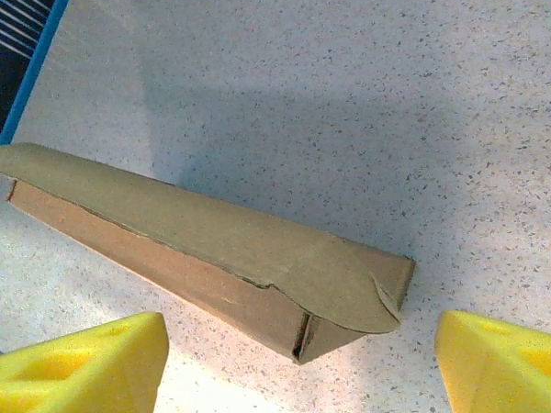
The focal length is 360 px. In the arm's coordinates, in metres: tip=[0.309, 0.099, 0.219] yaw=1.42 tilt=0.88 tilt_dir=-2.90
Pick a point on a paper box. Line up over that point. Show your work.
Paper box: pixel (210, 248)
Spot straight below the gripper: (417, 322)
Offset right in the image ≈ -0.049 m
Offset up in the image ≈ 0.030 m
Image right, in the arm's axes = (cos(yaw), sin(yaw)) = (cos(1.42), sin(1.42)) = (0.150, 0.989)
Image up, in the arm's axes = (-sin(yaw), cos(yaw)) = (-0.989, 0.150)
Move = offset right · image right + offset up · image up = -0.049 · (0.150, 0.989) + 0.030 · (-0.989, 0.150) = (-0.037, -0.044) m
Target = tip + move = (0.309, 0.099) + (-0.037, -0.044) = (0.272, 0.055) m
Distance to move = √((-0.037)² + (-0.044)²) = 0.057 m
Lined up already (within 0.02 m)? 0.057 ≥ 0.02, so no
